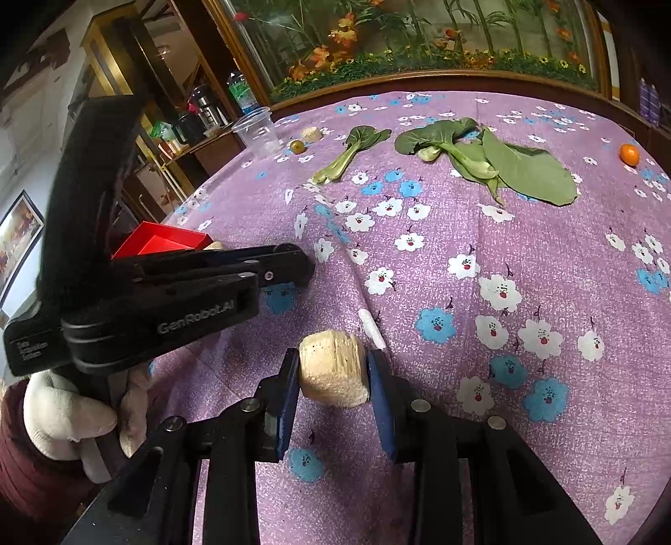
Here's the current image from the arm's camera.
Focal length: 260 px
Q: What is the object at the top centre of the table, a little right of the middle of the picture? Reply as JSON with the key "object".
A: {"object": "leafy green vegetable"}
Q: Find the depth of the spot at pixel (321,424).
A: about 0.116 m
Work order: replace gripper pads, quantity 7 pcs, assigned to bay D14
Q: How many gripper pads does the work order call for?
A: The work order calls for 7 pcs of gripper pads.
Q: Estimate the distance between the camera and the pale chunk at (333,369).
A: about 0.102 m
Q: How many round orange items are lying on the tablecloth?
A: There is one round orange item on the tablecloth.
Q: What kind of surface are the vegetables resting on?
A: A table with a purple floral cloth
